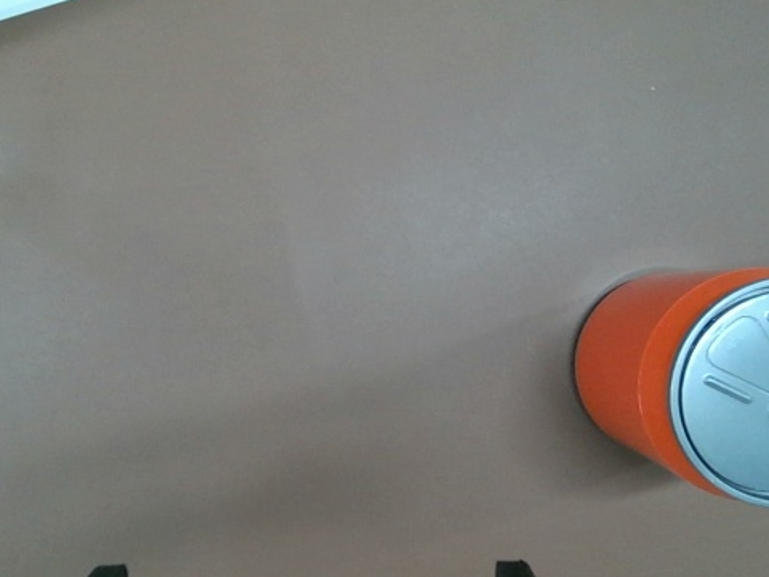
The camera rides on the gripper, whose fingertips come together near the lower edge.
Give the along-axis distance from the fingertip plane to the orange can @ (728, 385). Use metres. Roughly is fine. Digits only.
0.27
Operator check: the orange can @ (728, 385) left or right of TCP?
right
